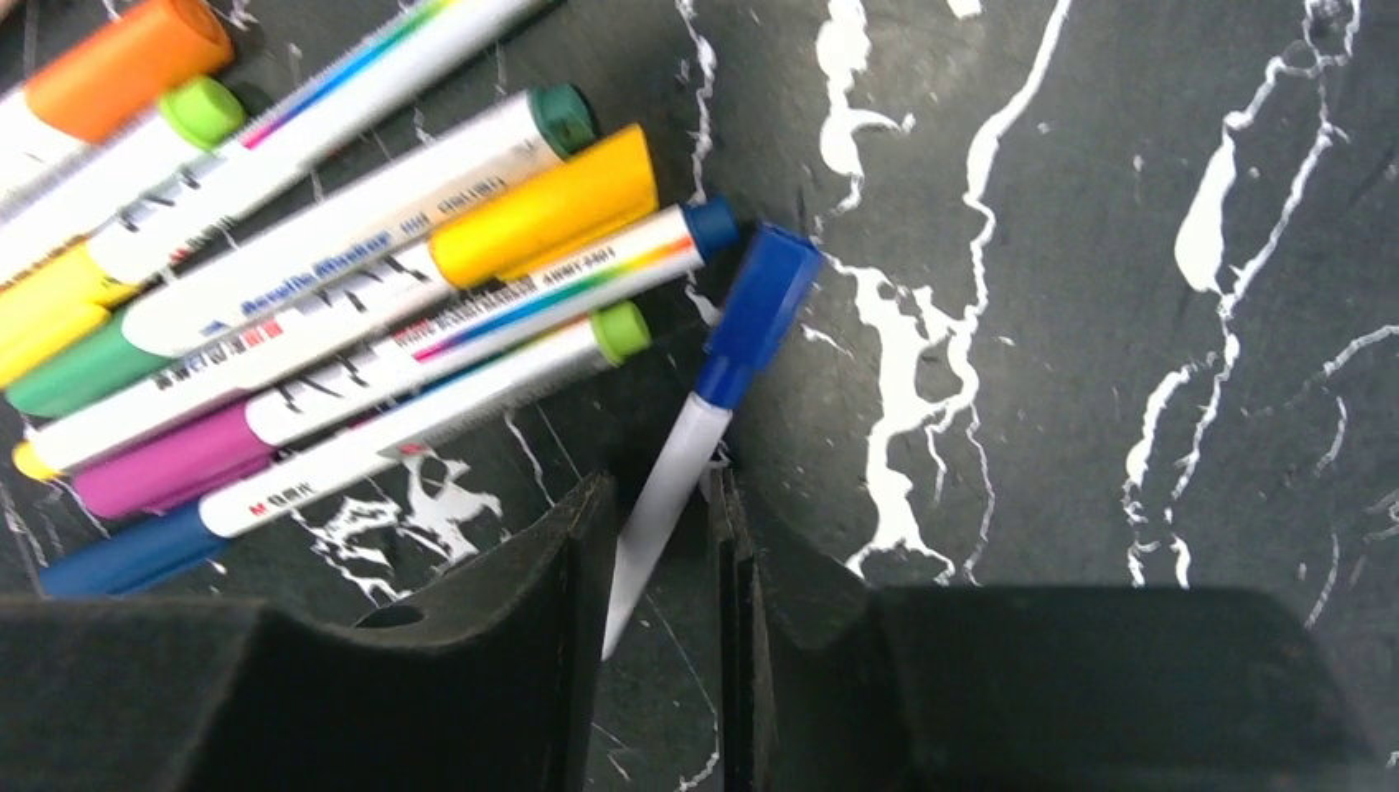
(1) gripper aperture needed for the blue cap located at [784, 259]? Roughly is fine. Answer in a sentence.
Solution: It measures about 12 millimetres.
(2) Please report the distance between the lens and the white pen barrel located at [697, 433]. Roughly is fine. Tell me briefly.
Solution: Close to 136 millimetres.
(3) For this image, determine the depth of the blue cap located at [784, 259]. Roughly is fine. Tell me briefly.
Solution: Estimated at 123 millimetres.
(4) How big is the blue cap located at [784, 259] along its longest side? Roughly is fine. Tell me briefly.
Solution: Maybe 34 millimetres.
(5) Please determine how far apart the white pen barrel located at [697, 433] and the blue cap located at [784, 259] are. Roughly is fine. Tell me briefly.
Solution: 36 millimetres
